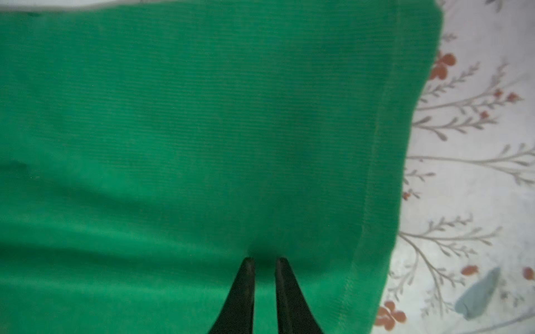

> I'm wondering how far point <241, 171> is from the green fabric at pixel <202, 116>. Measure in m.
0.031 m.
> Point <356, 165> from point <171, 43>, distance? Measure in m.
0.102 m.
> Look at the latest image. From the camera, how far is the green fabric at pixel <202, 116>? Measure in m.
0.089 m.
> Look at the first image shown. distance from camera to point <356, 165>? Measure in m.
0.093 m.
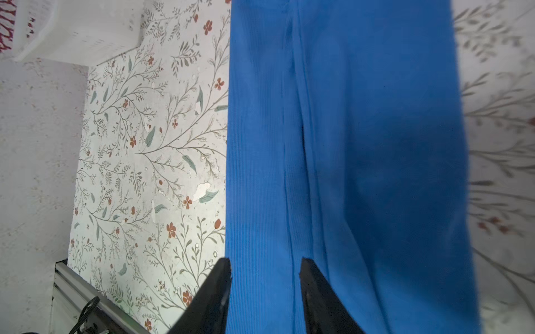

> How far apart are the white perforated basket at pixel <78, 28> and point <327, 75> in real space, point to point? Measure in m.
0.336 m.
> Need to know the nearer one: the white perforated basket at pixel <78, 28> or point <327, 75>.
Point <327, 75>.
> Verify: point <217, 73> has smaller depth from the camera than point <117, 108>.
Yes.
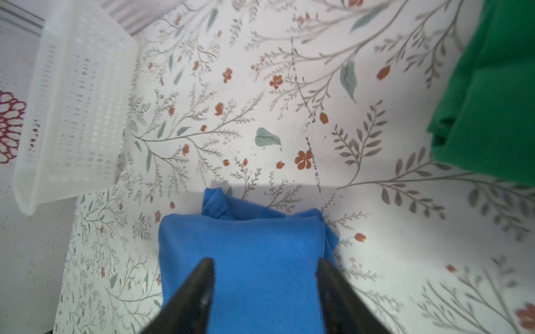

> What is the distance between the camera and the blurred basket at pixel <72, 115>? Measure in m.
0.285 m.
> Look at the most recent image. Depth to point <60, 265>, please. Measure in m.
0.513 m.
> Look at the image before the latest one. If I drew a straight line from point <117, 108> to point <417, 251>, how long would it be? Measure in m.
0.462 m.
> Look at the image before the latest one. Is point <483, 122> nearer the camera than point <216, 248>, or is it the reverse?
Point <483, 122>.
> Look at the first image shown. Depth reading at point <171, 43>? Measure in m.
0.084 m.
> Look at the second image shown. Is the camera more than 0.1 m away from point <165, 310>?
Yes.
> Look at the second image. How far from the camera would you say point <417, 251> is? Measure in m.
0.116 m.
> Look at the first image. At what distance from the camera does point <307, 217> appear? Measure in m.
0.098 m.
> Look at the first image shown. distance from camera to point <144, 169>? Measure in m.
0.092 m.
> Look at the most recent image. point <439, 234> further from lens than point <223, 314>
No.
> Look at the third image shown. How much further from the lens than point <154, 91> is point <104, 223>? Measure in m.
0.052 m.
